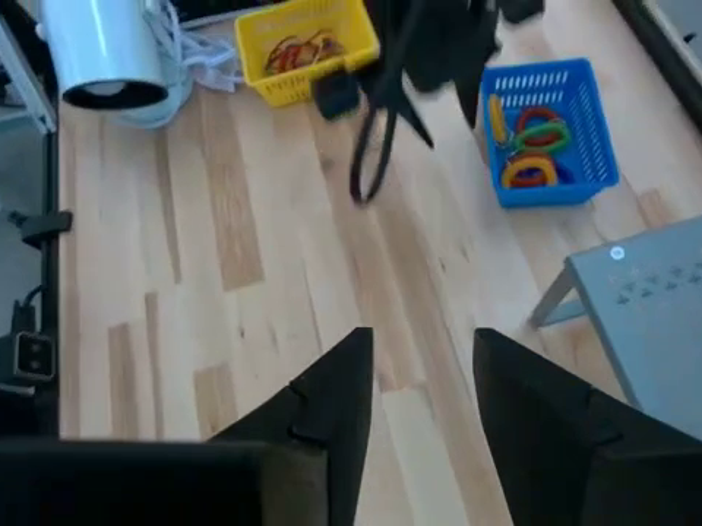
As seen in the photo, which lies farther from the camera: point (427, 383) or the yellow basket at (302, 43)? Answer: the yellow basket at (302, 43)
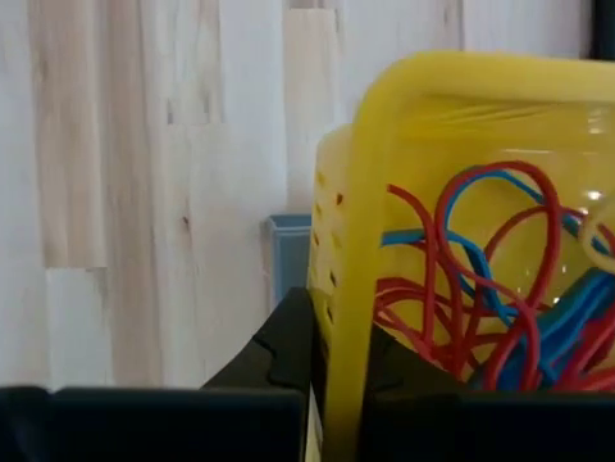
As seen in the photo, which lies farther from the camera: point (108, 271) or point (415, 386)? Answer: point (108, 271)
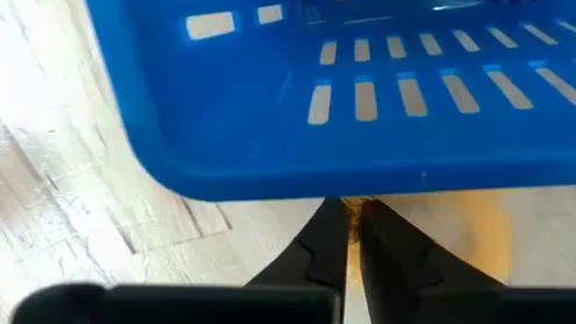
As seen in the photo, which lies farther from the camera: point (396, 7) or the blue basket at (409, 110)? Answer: point (396, 7)
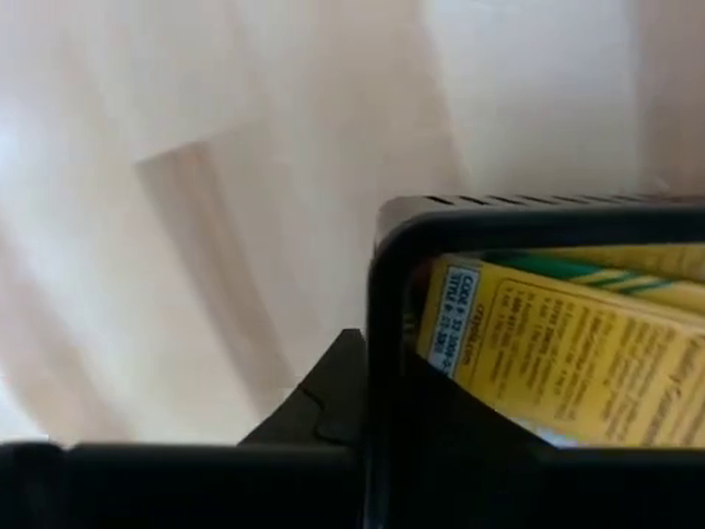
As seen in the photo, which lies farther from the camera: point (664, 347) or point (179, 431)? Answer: point (179, 431)
